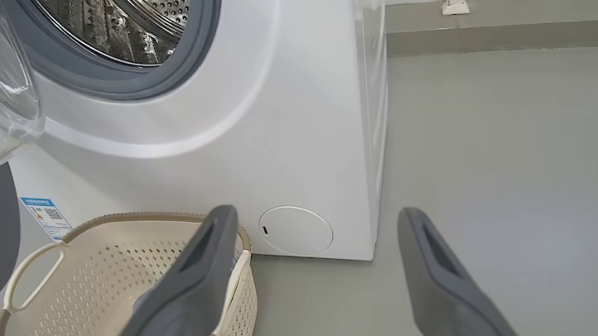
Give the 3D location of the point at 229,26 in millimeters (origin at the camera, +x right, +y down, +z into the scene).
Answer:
(-71, -145, 411)

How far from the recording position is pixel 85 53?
1.732 feet

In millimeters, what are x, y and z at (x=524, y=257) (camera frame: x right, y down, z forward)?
(313, 125, 564)

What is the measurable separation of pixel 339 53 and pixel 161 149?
27.7cm

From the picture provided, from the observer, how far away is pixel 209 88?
18.34 inches

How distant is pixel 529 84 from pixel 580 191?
37.2cm

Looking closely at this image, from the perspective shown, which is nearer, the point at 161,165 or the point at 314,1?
the point at 314,1

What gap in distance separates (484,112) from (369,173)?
49.2 centimetres

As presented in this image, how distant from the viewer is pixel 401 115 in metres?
0.896

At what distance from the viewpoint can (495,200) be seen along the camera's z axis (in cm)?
65.6

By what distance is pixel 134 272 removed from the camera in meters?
0.621

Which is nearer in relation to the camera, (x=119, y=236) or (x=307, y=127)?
(x=307, y=127)

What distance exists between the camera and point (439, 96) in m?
0.935

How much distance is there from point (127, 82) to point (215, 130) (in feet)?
0.396

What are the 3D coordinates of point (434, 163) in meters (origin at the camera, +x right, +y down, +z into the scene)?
(0.250, -0.008, 0.751)

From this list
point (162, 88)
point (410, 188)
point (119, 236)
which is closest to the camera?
point (162, 88)

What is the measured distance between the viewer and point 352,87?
0.405m

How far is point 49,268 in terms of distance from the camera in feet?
1.777

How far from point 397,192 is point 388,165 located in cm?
7.7

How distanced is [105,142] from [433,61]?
0.856 metres

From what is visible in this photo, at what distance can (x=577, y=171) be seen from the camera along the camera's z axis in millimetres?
675

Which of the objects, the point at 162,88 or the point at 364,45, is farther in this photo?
the point at 162,88

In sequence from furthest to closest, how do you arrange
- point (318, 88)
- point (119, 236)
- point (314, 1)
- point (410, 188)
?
point (410, 188), point (119, 236), point (318, 88), point (314, 1)
